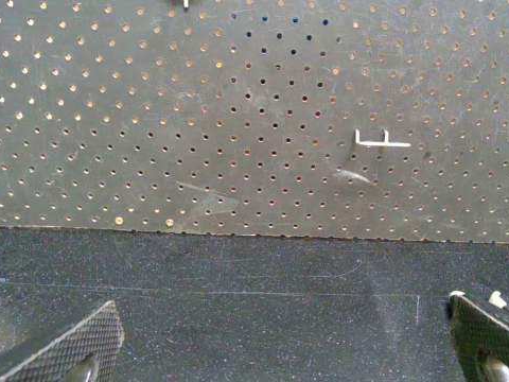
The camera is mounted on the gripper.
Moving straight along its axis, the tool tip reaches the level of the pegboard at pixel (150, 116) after 9 inches.
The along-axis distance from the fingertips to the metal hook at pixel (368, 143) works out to 10 inches.
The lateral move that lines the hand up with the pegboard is 5 inches left.
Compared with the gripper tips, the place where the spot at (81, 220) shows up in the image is higher.
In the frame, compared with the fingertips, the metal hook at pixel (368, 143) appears higher.
